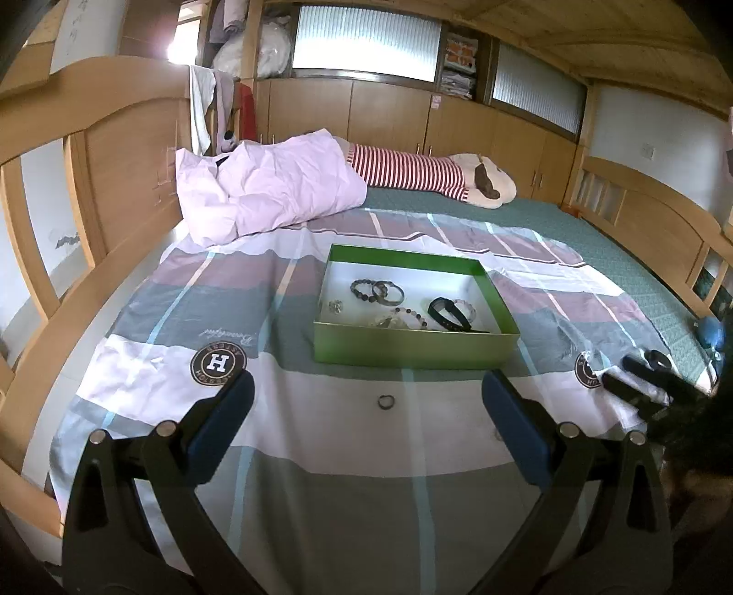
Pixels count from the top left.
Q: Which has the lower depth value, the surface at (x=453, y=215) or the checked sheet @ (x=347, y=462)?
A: the checked sheet @ (x=347, y=462)
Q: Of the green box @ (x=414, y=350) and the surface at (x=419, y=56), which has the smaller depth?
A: the green box @ (x=414, y=350)
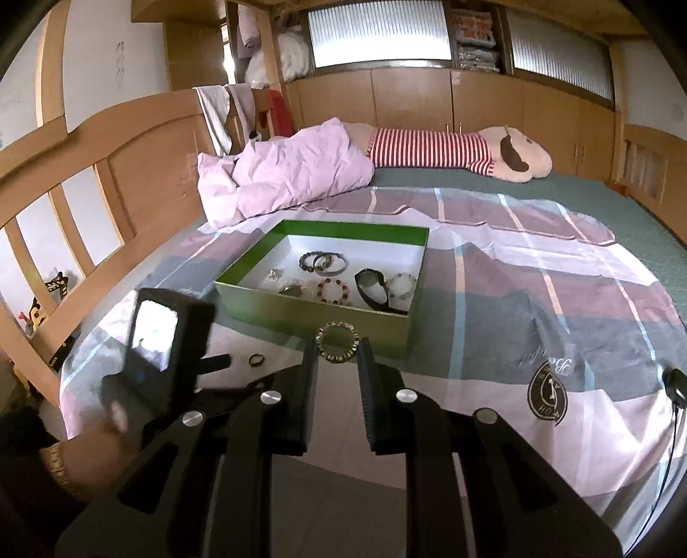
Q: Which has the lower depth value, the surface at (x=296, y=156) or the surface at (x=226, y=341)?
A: the surface at (x=226, y=341)
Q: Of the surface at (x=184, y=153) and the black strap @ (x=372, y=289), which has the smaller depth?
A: the black strap @ (x=372, y=289)
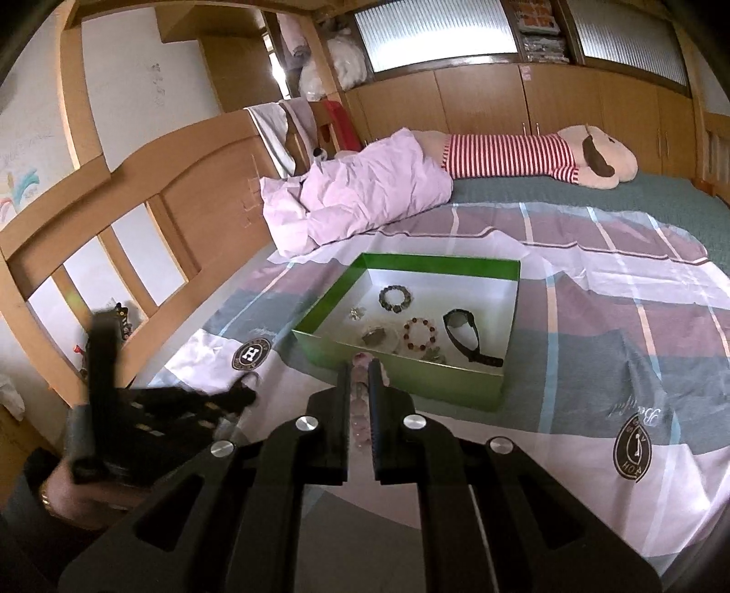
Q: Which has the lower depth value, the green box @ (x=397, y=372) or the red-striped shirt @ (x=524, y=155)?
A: the green box
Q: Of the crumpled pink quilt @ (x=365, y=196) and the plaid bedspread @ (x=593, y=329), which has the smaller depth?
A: the plaid bedspread
